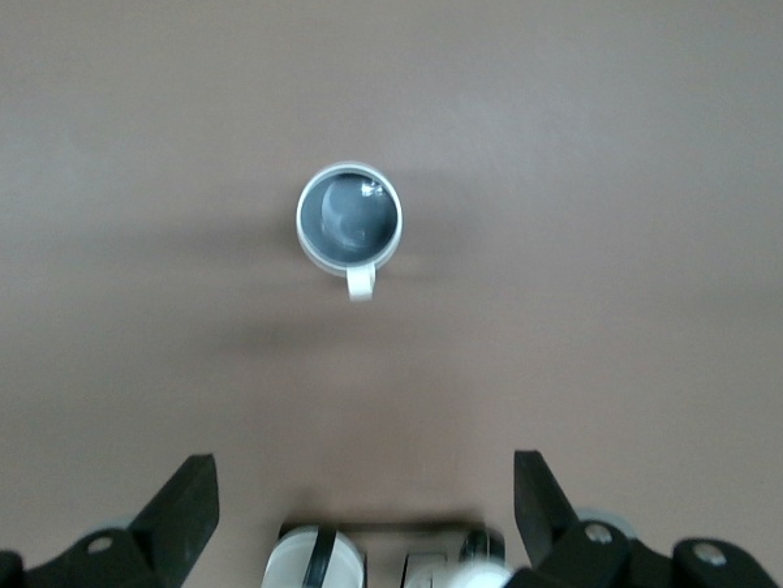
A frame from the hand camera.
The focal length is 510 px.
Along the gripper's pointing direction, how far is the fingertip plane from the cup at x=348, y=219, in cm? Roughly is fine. 32
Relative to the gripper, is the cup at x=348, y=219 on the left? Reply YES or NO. YES.
